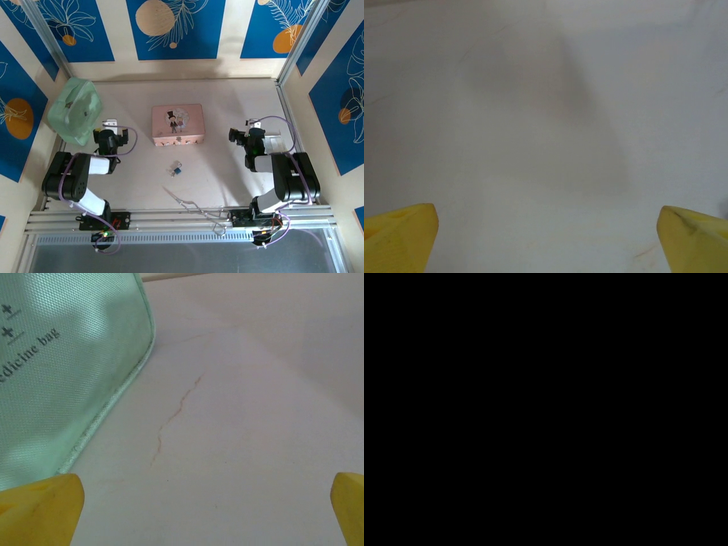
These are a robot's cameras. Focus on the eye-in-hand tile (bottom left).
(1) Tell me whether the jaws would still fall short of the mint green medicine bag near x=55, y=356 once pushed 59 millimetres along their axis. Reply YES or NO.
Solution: YES
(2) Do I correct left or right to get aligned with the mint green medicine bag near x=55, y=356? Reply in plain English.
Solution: To line up with the mint green medicine bag near x=55, y=356, the gripper must shift left.
